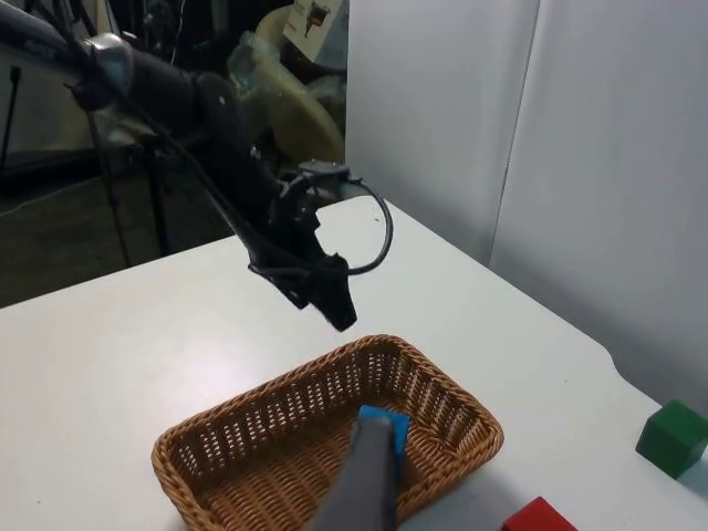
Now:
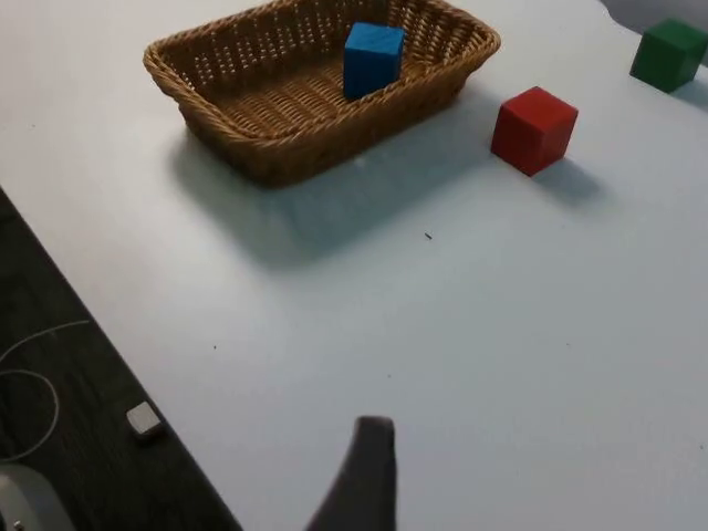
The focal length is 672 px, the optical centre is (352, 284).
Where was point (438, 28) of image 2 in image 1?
[443, 403]
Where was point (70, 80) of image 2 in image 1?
[83, 440]
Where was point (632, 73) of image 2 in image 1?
[638, 449]
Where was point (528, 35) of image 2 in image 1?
[533, 392]
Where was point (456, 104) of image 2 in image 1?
[460, 487]
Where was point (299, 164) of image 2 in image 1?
out of view
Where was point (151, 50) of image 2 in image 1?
[160, 445]
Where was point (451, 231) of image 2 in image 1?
out of view
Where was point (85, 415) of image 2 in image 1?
out of view
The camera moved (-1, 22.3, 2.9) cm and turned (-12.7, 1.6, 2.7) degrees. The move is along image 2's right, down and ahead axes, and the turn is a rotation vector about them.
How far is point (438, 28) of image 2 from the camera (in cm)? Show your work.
Match in image 1: (443, 403)
Lens distortion: small
Corrected for the turn = (443, 403) rotated by (12.7, -1.6, -2.7) degrees = (425, 249)
Parallax in y = 249 - 28 = 221 px
Pixels from centre = 249 - 284 = -35 px
Depth = (focal length * move down - pixels from centre * move ahead) / parallax = (672 * 22.3 - (-35) * 2.9) / 221 = (14985.6 - (-101.5)) / 221 = 15087.1 / 221 = 68.3 cm
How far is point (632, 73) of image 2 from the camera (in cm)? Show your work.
Match in image 1: (638, 449)
Lens distortion: small
Corrected for the turn = (638, 449) rotated by (12.7, -1.6, -2.7) degrees = (613, 283)
Parallax in y = 283 - 73 = 210 px
Pixels from centre = 283 - 284 = -1 px
Depth = (focal length * move down - pixels from centre * move ahead) / parallax = (672 * 22.3 - (-1) * 2.9) / 210 = (14985.6 - (-2.9)) / 210 = 14988.5 / 210 = 71.4 cm
